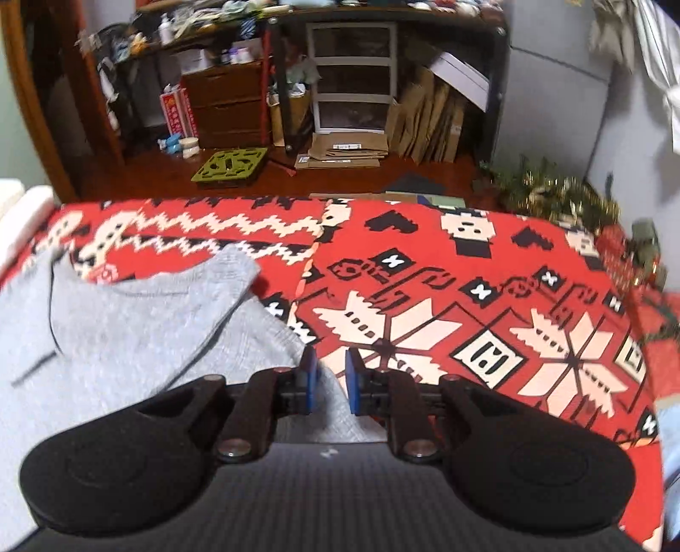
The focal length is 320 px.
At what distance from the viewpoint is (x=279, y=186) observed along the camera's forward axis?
128.9 centimetres

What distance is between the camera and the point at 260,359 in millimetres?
174

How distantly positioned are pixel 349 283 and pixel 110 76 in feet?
6.870

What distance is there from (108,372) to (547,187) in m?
1.394

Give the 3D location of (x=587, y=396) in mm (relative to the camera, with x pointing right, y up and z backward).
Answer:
(162, -72, -137)

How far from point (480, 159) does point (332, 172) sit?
0.690 m

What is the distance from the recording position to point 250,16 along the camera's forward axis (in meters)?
1.092

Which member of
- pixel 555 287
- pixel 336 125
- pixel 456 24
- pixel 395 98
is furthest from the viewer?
pixel 336 125

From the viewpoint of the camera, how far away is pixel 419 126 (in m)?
1.280

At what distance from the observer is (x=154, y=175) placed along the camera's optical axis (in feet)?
5.048

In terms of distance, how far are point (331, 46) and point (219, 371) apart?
1.700 m

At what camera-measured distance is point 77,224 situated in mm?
323

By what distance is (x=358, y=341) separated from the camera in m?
0.186

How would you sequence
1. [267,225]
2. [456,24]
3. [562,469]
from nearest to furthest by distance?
[562,469]
[267,225]
[456,24]

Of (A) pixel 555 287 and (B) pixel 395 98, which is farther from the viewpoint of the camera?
(B) pixel 395 98

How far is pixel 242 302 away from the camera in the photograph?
0.652 ft

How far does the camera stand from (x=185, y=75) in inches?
53.23

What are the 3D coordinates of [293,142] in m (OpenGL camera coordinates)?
(-0.168, 0.679, -1.451)

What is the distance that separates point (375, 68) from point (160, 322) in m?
1.645

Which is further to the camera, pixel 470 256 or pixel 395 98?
pixel 395 98

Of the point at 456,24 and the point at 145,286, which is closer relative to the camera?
the point at 145,286

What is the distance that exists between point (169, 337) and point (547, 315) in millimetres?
255

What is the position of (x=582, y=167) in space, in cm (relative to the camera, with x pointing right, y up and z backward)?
(120.2, 53.0, -105.5)
